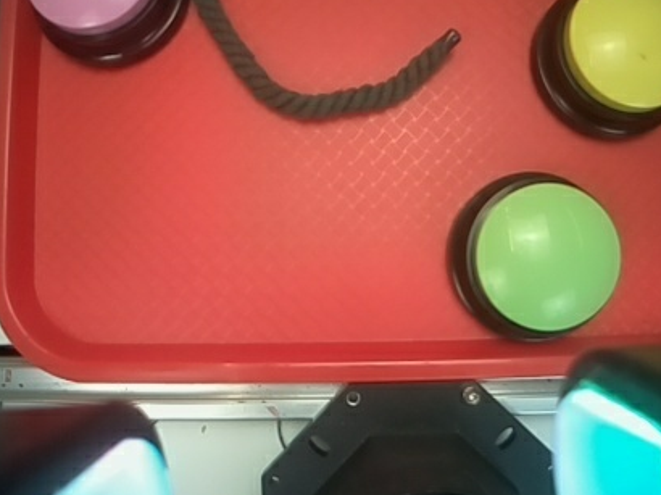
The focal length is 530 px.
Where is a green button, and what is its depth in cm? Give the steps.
Location: (547, 258)
Opposite edges: (516, 193), (581, 322)
Apparent size = √((581 − 516)² + (322 − 193)²) = 144 px
True size ≈ 6.8 cm
Depth = focal length × true size / apparent size = 530 × 6.8 / 144 = 25.0 cm
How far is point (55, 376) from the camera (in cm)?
28.0
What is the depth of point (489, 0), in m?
0.291
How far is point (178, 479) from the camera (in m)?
0.276
